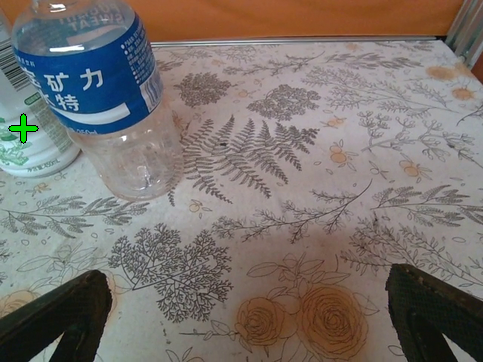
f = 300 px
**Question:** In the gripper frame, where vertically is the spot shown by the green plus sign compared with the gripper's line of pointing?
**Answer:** 1.5 cm up.

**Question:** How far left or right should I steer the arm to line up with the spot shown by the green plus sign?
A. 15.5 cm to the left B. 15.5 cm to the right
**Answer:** A. 15.5 cm to the left

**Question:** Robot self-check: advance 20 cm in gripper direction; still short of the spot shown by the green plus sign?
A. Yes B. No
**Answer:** B. No

